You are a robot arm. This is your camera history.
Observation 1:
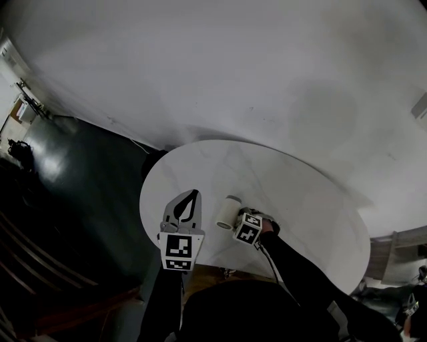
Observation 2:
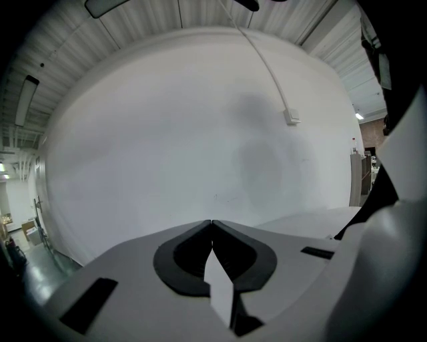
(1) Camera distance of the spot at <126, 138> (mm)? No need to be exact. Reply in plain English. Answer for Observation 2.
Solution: The camera is 415 mm from the spot at <126, 138>.
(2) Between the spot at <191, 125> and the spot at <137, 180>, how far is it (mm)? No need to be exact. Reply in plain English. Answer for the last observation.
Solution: The distance is about 370 mm.
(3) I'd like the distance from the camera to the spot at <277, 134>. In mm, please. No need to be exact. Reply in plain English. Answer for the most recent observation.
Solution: 438 mm, roughly.
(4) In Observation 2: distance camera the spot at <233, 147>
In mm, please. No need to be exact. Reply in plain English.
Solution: Close to 432 mm.
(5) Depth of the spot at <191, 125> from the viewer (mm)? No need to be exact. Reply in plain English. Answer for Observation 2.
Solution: The depth is 424 mm.
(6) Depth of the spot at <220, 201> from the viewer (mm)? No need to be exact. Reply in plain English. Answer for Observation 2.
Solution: Roughly 435 mm.
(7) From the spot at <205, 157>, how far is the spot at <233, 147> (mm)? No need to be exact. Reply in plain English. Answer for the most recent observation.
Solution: 130 mm or so.
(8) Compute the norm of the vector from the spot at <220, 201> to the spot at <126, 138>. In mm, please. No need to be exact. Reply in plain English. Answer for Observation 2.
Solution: It comes to 570 mm.
